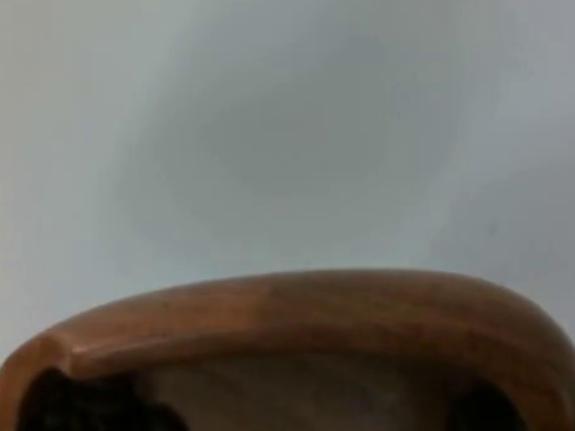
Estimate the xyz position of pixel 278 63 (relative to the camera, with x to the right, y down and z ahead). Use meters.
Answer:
(-0.003, -0.050, 0.254)

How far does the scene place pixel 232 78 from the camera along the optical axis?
0.830 ft

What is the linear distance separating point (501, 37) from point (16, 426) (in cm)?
20.1

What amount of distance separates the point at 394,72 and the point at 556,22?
0.055 m

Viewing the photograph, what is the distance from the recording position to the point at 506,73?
25.7 centimetres

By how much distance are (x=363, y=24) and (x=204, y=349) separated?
0.173 meters

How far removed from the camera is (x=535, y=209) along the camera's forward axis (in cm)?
25.5

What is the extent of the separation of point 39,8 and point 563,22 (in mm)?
173

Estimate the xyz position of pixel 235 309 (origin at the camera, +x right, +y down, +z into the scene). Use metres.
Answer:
(-0.008, 0.014, 0.109)

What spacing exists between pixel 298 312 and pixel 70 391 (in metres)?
0.041

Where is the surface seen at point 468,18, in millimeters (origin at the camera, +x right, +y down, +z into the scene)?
(59, -65, 257)

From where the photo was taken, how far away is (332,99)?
0.834 ft

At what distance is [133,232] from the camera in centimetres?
25.0

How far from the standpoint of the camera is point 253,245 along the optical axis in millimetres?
251

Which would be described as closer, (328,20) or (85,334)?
(85,334)

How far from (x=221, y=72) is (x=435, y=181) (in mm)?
80

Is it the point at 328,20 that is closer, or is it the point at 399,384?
the point at 399,384

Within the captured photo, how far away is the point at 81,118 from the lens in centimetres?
25.0

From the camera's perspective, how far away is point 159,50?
25.2cm

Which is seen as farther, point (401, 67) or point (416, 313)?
point (401, 67)

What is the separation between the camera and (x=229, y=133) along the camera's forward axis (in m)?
0.252
